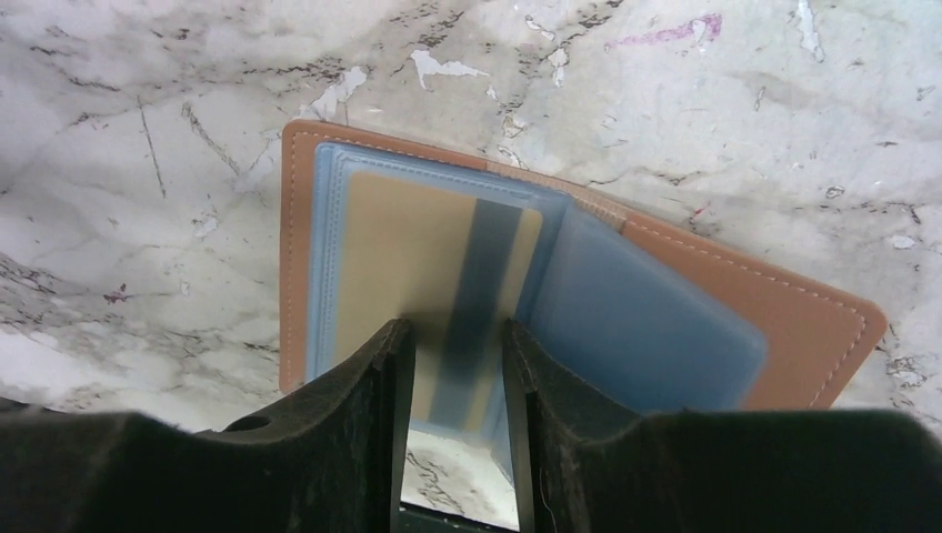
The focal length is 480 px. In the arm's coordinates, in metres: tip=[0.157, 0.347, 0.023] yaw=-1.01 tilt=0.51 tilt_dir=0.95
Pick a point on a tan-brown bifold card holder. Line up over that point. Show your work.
Tan-brown bifold card holder: at (822, 327)
Going straight down, the gripper lands at: (458, 328)
Gap right in the image ≈ 0.104 m
Gap up in the image ≈ 0.007 m
Image right, in the arm's axes = (cos(yaw), sin(yaw)) = (cos(-1.01), sin(-1.01)) = (0.532, -0.847)
Image up, in the arm's axes = (-sin(yaw), cos(yaw)) = (0.847, 0.532)
Move = gap right * image right + gap up * image up = 0.104 * (0.532, -0.847) + 0.007 * (0.847, 0.532) = (0.061, -0.084) m
Target = tip + move = (0.157, 0.347) + (0.061, -0.084) = (0.218, 0.263) m
Length of the move = sqrt(0.061^2 + (-0.084)^2) = 0.104 m
Lined up to begin with (within 0.02 m)? 0.104 >= 0.02, so no
